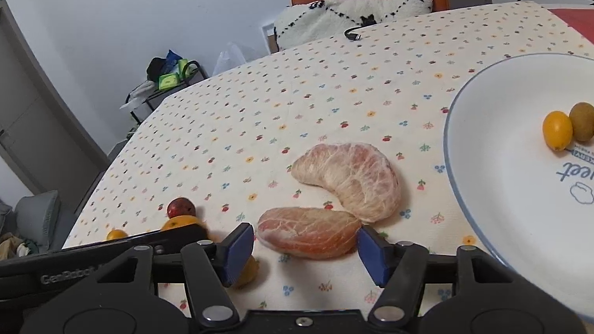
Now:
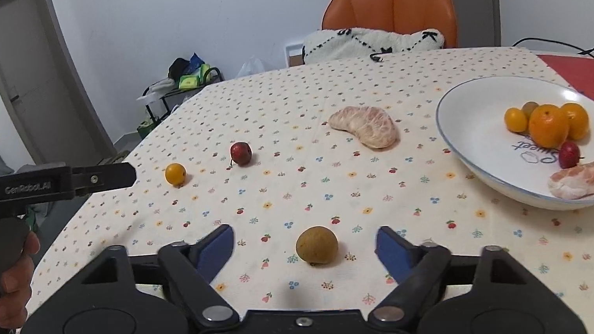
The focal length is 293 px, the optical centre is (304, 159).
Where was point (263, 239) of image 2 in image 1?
out of view
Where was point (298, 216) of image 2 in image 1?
hidden
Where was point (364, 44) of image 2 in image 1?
[342, 15]
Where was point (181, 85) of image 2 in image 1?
[161, 86]
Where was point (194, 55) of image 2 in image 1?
[170, 52]
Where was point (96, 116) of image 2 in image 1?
[85, 131]
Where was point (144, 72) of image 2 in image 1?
[125, 78]
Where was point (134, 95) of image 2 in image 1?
[117, 104]
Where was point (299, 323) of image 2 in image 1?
on the gripper
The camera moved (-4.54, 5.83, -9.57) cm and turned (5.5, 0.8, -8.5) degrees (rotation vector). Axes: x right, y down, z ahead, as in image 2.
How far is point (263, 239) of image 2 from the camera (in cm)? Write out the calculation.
In image 1: out of view, so can't triangulate
Estimated depth: about 22.7 cm
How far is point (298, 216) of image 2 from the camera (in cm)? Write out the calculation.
In image 1: hidden, so can't triangulate
Estimated depth: about 23.8 cm
